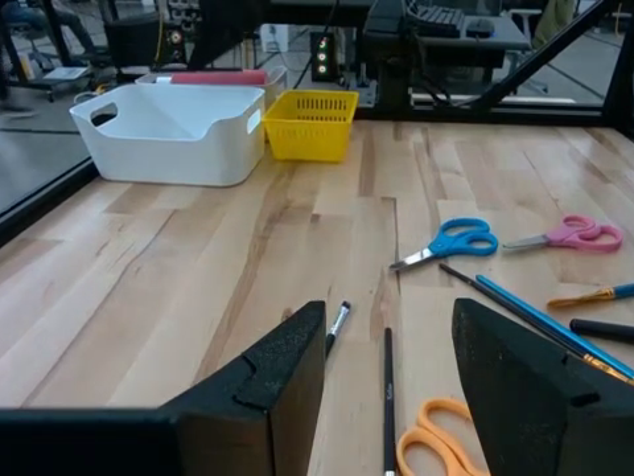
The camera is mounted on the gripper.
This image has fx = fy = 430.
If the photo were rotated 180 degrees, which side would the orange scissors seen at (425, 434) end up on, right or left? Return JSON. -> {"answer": "left"}
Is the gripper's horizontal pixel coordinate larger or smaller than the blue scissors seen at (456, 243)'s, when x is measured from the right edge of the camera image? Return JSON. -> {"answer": "larger"}
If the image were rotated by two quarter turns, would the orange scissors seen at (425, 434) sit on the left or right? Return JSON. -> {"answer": "left"}
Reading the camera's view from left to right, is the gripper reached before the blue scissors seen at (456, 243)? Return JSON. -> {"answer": "yes"}
